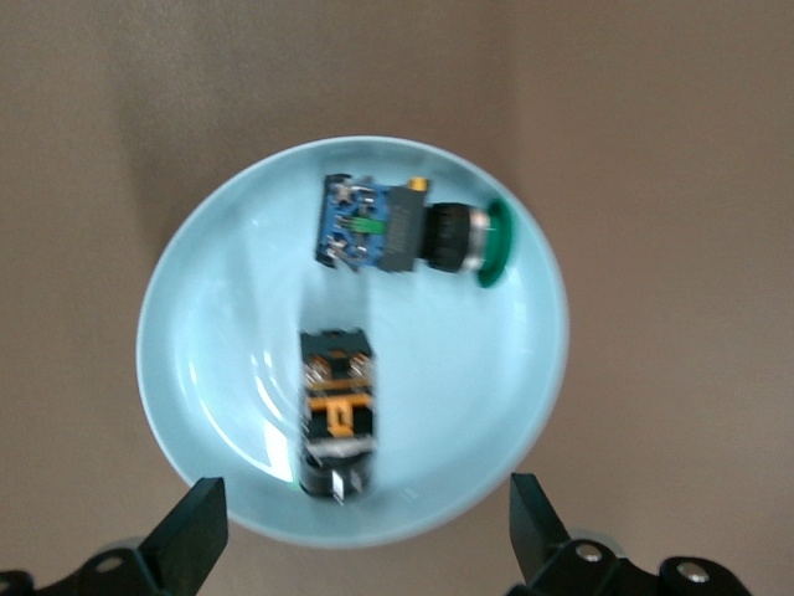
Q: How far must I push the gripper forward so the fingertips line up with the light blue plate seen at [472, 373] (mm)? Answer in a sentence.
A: Along the tool axis, the light blue plate seen at [472, 373] sits beyond the tool tip by 79 millimeters.
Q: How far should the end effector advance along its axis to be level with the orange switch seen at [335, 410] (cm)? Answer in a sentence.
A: In the pointing direction, the distance still to close between the jaws and the orange switch seen at [335, 410] is 3.3 centimeters.
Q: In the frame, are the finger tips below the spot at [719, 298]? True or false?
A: True.
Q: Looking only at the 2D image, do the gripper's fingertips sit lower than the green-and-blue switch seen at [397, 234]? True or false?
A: True.
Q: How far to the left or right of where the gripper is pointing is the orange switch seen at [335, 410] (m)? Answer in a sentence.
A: The lateral shift required before the jaws line up with the orange switch seen at [335, 410] is 0.016 meters left.
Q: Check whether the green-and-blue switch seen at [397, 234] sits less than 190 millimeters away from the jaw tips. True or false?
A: True
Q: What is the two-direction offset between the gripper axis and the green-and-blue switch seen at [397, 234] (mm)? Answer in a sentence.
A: The alignment correction needed for the green-and-blue switch seen at [397, 234] in the tool frame is 9 millimeters right and 87 millimeters up.
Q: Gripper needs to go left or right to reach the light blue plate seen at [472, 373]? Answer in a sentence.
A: Relative to the end effector, the light blue plate seen at [472, 373] falls on the right.
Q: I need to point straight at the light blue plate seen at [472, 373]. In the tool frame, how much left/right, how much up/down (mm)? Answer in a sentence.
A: To line the gripper up with the light blue plate seen at [472, 373] in its own frame, it should move 46 millimeters right and 20 millimeters up.
